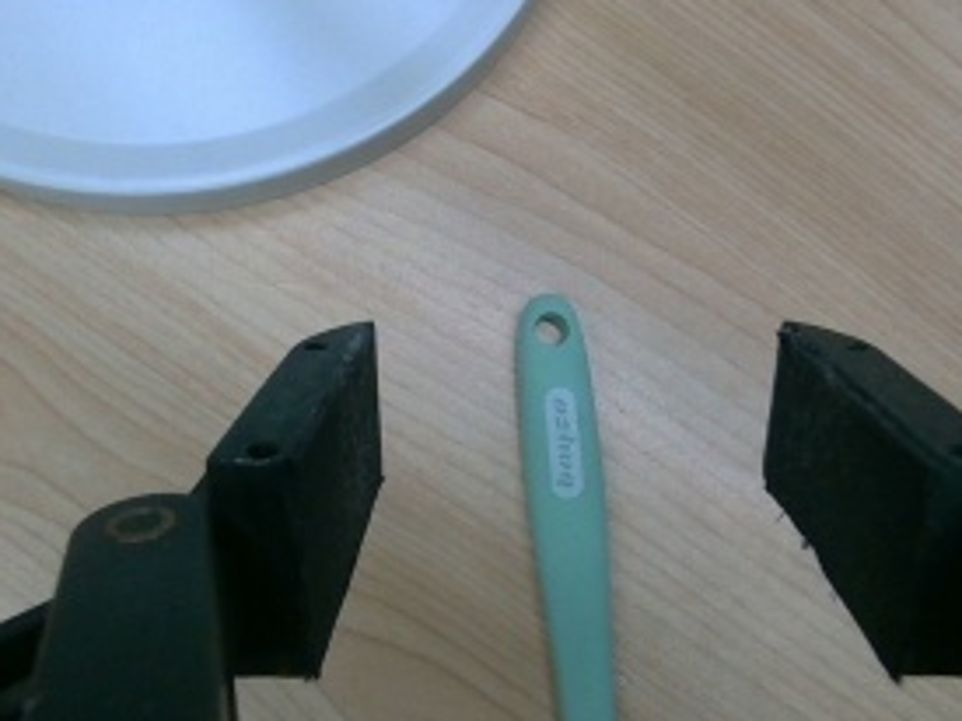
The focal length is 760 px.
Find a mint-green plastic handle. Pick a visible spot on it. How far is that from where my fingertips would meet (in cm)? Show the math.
Where the fingertips would meet: at (573, 372), depth ≈ 11.2 cm
Mint-green plastic handle: at (561, 481), depth ≈ 16.9 cm
Forward = object depth − fingertip depth = 16.9 − 11.2 = 5.7 cm
Right of the fingertips ≈ 0.2 cm
Down from the fingertips ≈ 2.7 cm
Straight-line distance = √(forward² + right² + down²) = √(5.7² + 0.2² + 2.7²) = 6.3 cm
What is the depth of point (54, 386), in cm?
17.0
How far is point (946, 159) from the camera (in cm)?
20.0
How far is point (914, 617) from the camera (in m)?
0.074
